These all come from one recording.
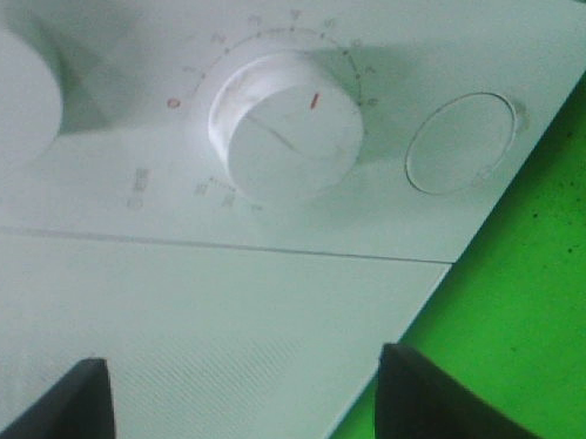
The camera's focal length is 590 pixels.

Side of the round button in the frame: right.
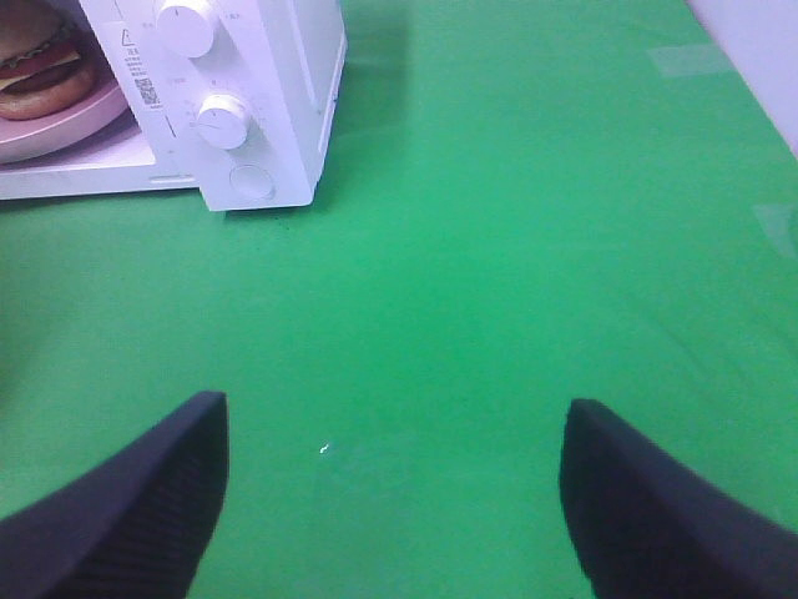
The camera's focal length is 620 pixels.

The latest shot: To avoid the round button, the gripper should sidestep right.
